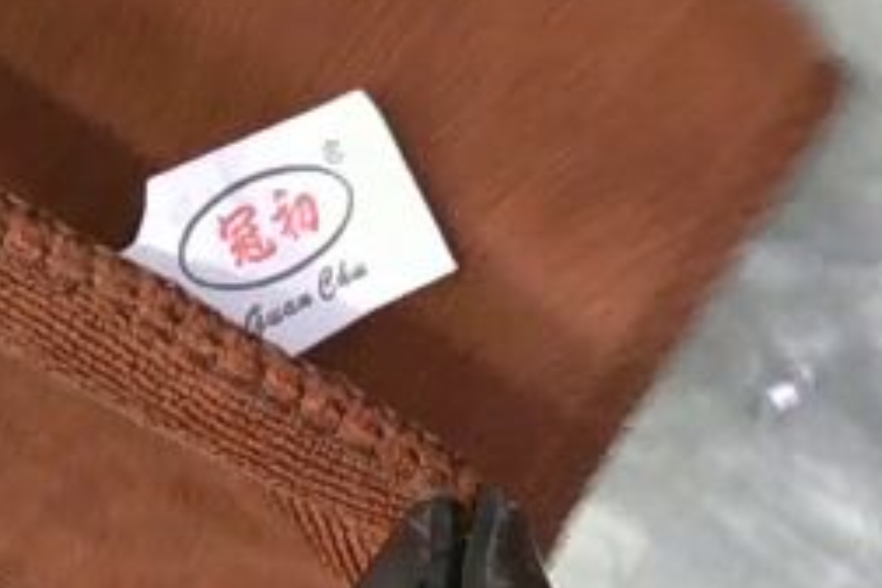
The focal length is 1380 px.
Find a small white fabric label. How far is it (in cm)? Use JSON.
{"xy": [295, 229], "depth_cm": 18.1}
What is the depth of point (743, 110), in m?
0.178
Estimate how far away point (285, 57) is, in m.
0.179
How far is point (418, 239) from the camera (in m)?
0.182
